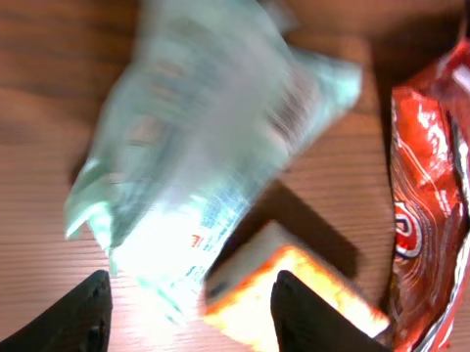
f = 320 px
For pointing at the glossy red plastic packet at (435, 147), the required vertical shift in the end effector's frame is up.
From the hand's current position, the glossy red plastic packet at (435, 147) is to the right.
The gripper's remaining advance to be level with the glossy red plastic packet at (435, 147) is 47 mm.
